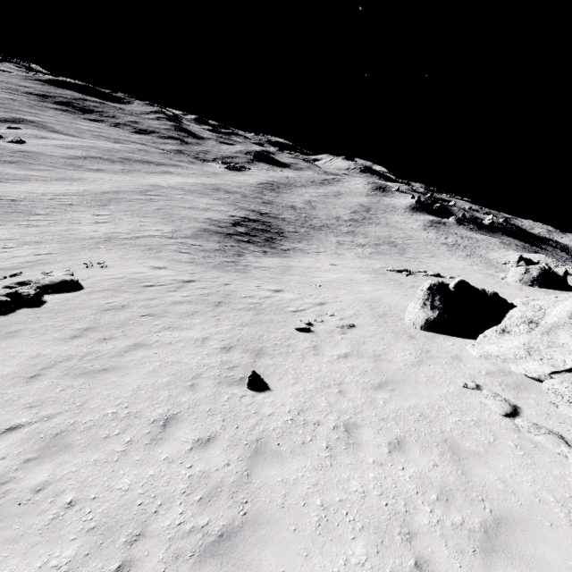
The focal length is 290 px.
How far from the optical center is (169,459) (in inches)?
222

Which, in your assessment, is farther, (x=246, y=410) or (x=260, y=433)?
(x=246, y=410)

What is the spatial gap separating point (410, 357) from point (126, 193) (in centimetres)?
4557

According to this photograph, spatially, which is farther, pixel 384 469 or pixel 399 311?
pixel 399 311

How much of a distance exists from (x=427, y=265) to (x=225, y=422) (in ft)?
131

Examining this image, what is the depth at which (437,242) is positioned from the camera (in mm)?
63375

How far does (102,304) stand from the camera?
12492 mm

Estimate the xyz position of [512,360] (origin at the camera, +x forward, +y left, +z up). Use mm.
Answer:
(10086, -7990, -2632)

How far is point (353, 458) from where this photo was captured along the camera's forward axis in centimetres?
595

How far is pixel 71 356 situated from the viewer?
28.6ft

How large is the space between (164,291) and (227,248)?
13944mm

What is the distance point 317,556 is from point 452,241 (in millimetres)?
73115

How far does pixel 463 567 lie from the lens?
413 cm

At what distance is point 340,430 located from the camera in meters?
6.74

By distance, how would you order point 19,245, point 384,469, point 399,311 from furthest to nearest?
point 19,245 > point 399,311 > point 384,469

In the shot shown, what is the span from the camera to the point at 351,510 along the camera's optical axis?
4887 mm

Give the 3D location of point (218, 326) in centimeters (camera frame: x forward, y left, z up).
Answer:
(1178, 278, -168)

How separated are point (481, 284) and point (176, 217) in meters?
33.8

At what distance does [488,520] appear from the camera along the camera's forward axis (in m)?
4.79

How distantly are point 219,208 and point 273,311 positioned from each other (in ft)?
116

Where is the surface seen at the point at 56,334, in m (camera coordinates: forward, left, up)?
(9.75, 7.82, -1.66)

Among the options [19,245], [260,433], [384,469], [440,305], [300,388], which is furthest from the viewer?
[19,245]

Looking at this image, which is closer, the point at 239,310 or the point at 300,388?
the point at 300,388
